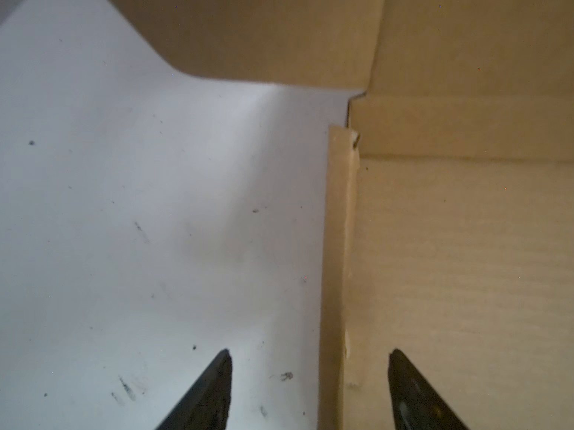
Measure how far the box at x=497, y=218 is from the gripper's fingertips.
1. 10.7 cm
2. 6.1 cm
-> 1. 10.7 cm
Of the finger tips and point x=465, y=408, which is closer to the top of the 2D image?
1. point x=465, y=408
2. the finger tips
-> 2. the finger tips
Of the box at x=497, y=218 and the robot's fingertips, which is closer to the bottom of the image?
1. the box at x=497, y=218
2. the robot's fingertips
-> 2. the robot's fingertips
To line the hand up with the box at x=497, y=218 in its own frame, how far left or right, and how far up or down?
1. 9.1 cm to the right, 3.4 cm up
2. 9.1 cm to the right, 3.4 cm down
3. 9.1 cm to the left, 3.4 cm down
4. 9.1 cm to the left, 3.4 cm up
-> 1. 9.1 cm to the right, 3.4 cm up
